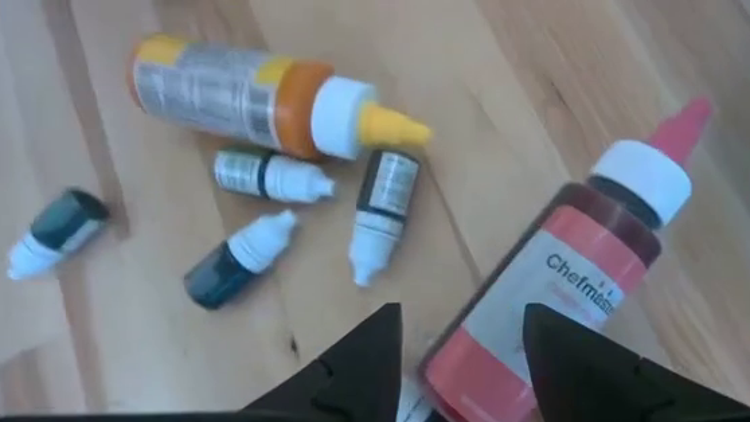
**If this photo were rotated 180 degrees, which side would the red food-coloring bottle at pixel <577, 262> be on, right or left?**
left

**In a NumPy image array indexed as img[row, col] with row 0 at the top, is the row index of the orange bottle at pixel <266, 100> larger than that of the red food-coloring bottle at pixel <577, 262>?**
no

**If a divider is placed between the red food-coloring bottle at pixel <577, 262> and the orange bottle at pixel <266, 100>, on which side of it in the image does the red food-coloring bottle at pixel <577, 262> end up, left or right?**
right

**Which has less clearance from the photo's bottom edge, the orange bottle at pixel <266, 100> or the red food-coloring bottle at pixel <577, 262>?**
the red food-coloring bottle

